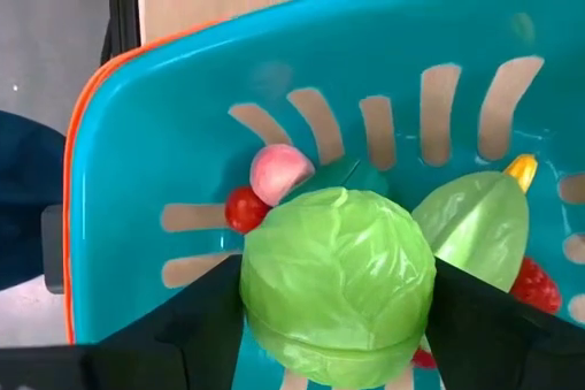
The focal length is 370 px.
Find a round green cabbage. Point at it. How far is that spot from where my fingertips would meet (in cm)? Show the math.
Where the fingertips would meet: pixel (335, 270), depth ≈ 10.9 cm
Round green cabbage: pixel (340, 266), depth ≈ 8.3 cm
Forward = object depth - fingertip depth = 8.3 - 10.9 = -2.6 cm
Right of the fingertips ≈ -0.1 cm
Down from the fingertips ≈ -0.5 cm
Straight-line distance = √(forward² + right² + down²) = √((-2.6)² + (-0.1)² + (-0.5)²) = 2.6 cm
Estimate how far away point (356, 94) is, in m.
0.154
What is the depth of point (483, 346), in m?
0.071
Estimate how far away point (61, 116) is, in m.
1.312
